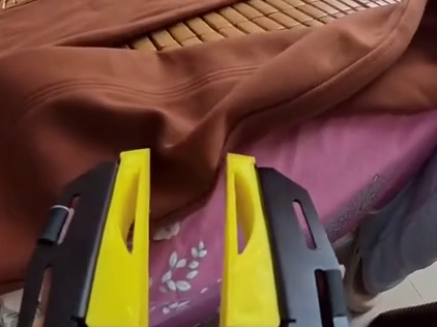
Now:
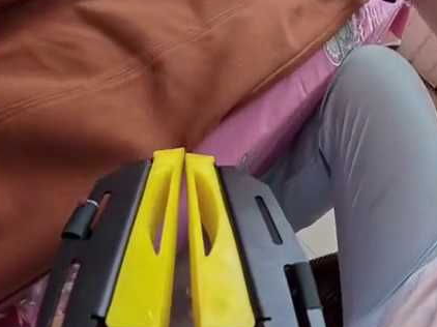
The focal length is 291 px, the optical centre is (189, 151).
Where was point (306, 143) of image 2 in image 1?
[432, 174]
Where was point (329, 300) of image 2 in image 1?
out of view
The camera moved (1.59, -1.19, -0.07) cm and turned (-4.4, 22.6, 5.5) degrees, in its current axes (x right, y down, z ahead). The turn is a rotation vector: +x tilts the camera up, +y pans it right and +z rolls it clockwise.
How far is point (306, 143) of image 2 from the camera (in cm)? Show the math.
Same point in image 1: (432, 174)
Lens distortion: too large to triangulate
Depth ≈ 51.8 cm
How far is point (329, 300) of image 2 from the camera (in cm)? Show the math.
Same point in image 1: out of view, so can't triangulate
Depth ≈ 45.7 cm
